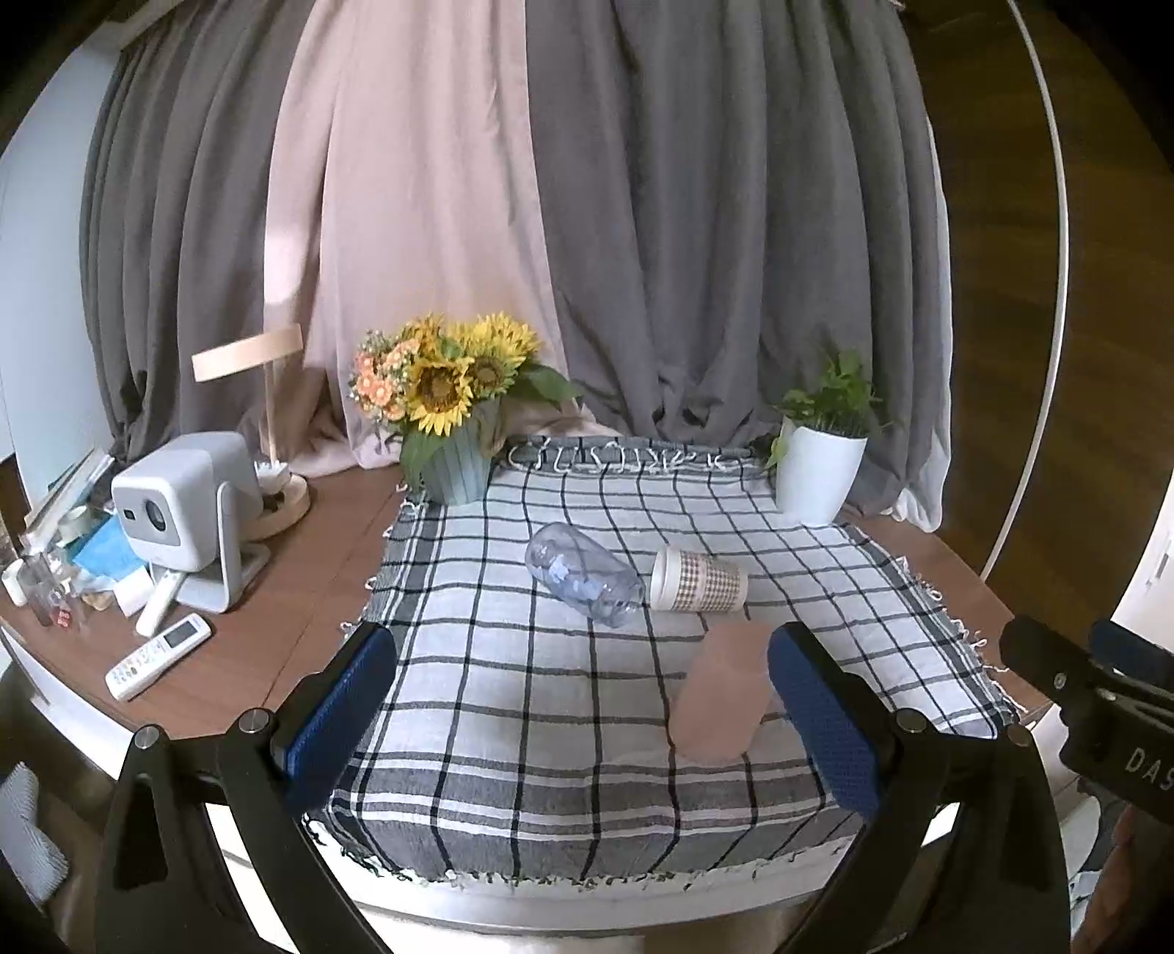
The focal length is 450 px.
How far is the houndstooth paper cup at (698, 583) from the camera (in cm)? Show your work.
True size ~ 6.0 cm
Edges: (697, 611), (701, 554)
Apparent size = sqrt((701 - 697)**2 + (611 - 554)**2) = 57 px
Distance from the camera = focal length * true size / apparent size = 450 * 6.0 / 57 = 47.4 cm
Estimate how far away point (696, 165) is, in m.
0.56
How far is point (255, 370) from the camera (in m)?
0.70
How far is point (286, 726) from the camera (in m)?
0.06
